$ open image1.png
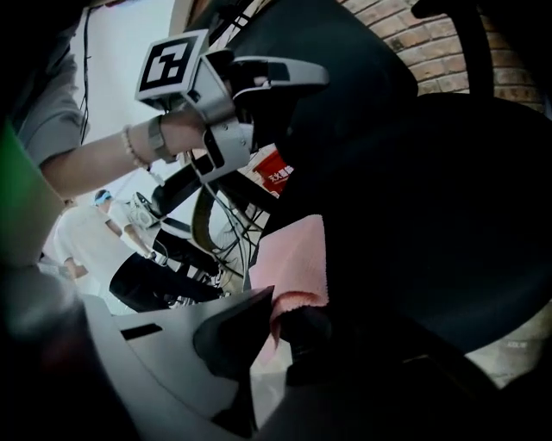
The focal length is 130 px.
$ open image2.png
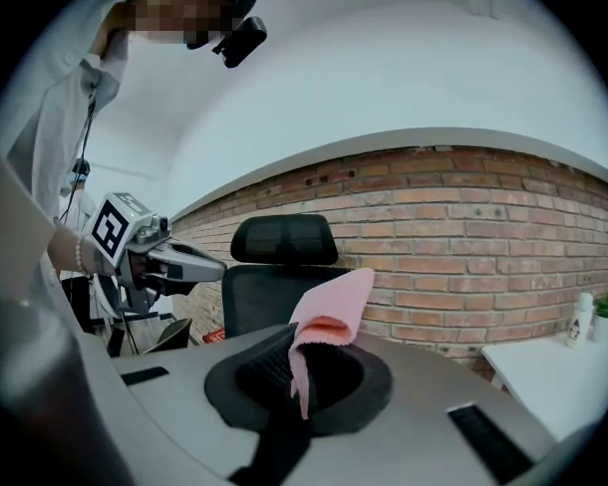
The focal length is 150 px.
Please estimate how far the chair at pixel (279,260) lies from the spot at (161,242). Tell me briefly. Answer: ~38 cm
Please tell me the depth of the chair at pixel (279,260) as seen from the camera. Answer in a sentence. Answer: Its depth is about 53 cm.
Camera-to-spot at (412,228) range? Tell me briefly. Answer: 46 cm, roughly.
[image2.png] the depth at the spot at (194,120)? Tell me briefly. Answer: About 129 cm from the camera.
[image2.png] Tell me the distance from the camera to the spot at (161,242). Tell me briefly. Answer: 18 cm, roughly.
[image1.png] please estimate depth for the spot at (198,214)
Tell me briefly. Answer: Somewhere near 50 cm.
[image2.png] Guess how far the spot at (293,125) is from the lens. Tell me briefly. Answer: Roughly 57 cm from the viewpoint.
